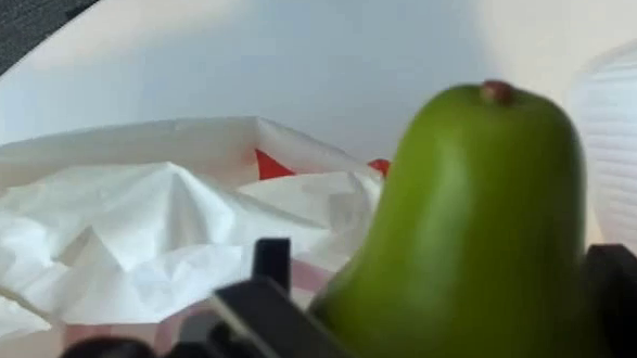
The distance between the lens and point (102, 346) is 110mm.
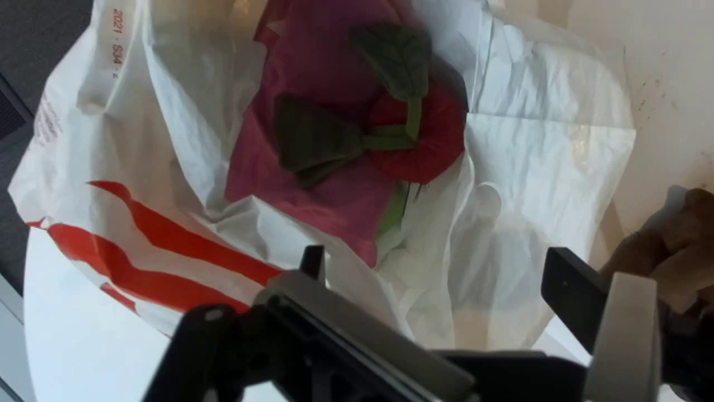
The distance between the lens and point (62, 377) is 472mm.
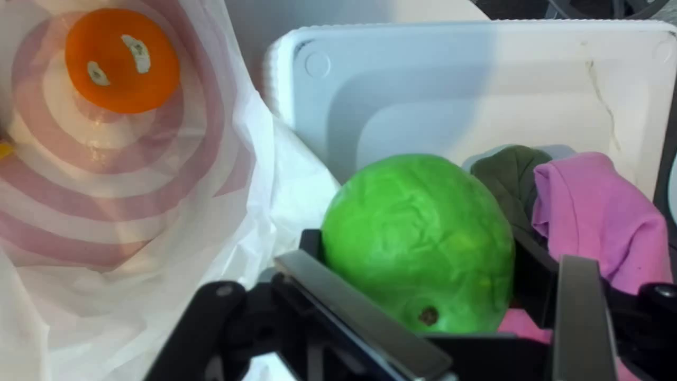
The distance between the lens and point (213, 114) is 341mm.
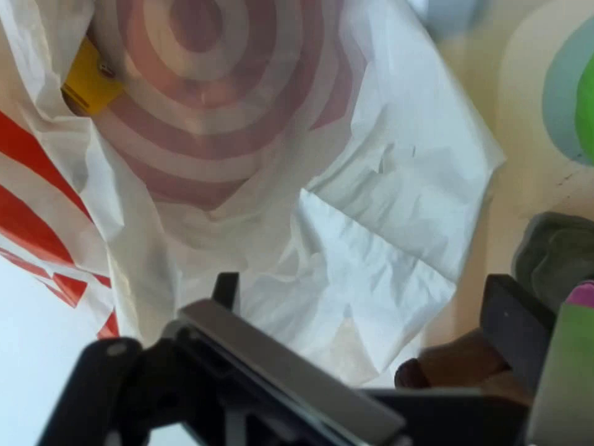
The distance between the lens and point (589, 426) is 78mm.
